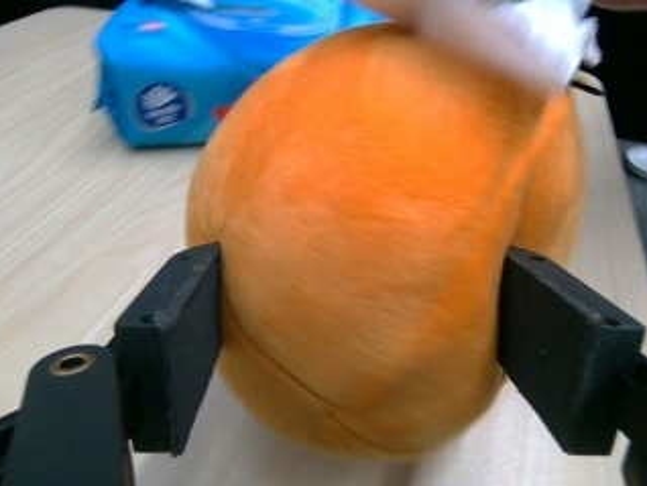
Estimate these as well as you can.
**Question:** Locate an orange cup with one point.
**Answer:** I can't see the orange cup here.

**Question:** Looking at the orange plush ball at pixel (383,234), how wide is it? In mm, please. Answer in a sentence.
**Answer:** To grasp the orange plush ball at pixel (383,234), the gripper must open about 71mm.

